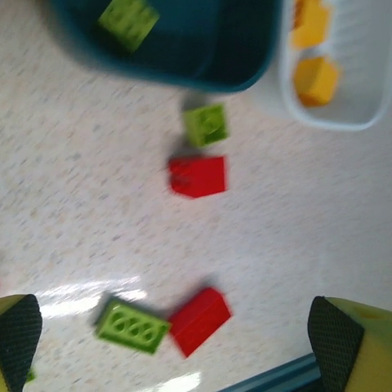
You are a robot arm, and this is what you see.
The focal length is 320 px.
Question: Report fingertip-to-green lego located at (130,324) range. A rough figure will do.
Answer: 0.20m

Question: For the fingers to point straight at the red lego located at (199,319), how much horizontal and vertical travel is needed? A rough figure will do.
Answer: right 0.02m, down 0.16m

Question: How far must you still advance to be level with the red lego located at (199,319)? A rough figure will do.
Answer: 0.14m

